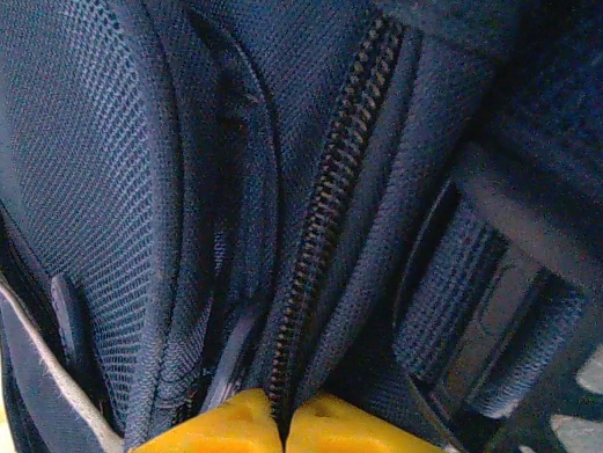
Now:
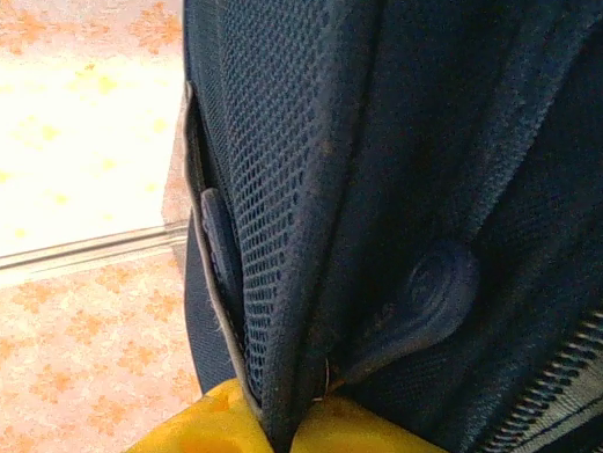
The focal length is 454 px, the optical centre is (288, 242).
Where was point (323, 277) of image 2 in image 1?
moved
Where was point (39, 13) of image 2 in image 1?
out of view
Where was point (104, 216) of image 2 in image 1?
out of view
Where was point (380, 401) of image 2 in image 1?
moved
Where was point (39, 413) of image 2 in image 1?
out of view
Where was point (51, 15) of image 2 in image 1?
out of view
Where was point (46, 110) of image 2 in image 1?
out of view
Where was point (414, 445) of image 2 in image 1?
on the gripper
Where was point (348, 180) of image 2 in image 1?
moved
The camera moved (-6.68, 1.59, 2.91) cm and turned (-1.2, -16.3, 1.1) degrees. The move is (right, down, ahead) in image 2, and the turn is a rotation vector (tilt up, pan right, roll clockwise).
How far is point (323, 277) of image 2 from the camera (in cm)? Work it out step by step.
Match in image 1: it moved, so can't triangulate
Estimated depth: about 6.8 cm
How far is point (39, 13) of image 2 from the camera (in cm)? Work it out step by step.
Match in image 1: out of view, so can't triangulate
Estimated depth: about 38.1 cm
